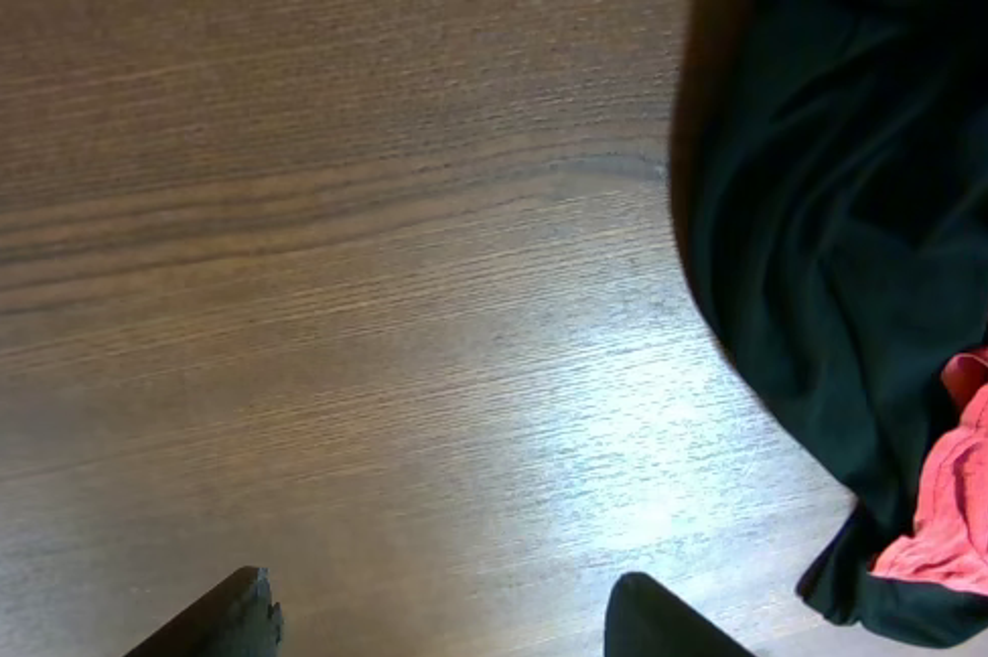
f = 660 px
The gripper's remaining advance to be level with the dark cloth seen at column 897, row 98 is 18.3 cm.
The left/right gap between the gripper fingers and the dark cloth seen at column 897, row 98 measures 16.4 cm right.
In image space, the end effector points at the dark cloth seen at column 897, row 98 after moving up.
